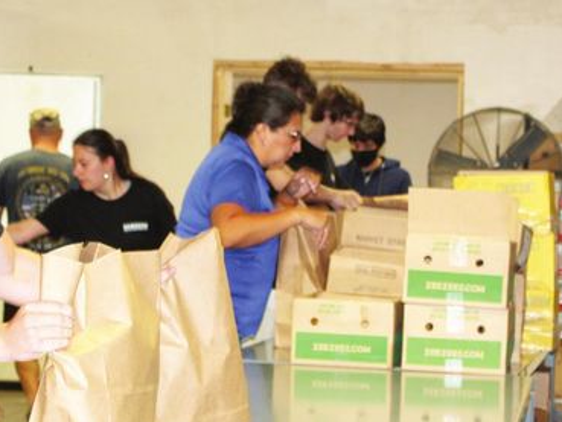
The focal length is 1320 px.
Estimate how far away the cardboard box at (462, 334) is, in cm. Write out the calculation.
Edge pixels: (402, 335), (510, 341)
True size: about 28.6 cm
Apparent size = sqrt((510 - 402)^2 + (341 - 335)^2) = 108 px
Distance = focal length * true size / apparent size = 1320 * 28.6 / 108 = 349.6 cm
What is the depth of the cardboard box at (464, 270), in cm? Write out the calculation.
Edge pixels: (404, 266), (511, 273)
True size: about 28.1 cm
Apparent size = sqrt((511 - 404)^2 + (273 - 266)^2) = 107 px
Distance = focal length * true size / apparent size = 1320 * 28.1 / 107 = 346.7 cm
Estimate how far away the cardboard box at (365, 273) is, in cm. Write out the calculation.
Edge pixels: (327, 269), (403, 277)
True size: about 21.1 cm
Apparent size = sqrt((403 - 327)^2 + (277 - 269)^2) = 76 px
Distance = focal length * true size / apparent size = 1320 * 21.1 / 76 = 366.5 cm
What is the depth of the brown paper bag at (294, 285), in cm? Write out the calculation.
Edge pixels: (304, 228), (287, 349)
True size: about 34.1 cm
Apparent size = sqrt((304 - 287)^2 + (349 - 228)^2) = 122 px
Distance = focal length * true size / apparent size = 1320 * 34.1 / 122 = 369.0 cm
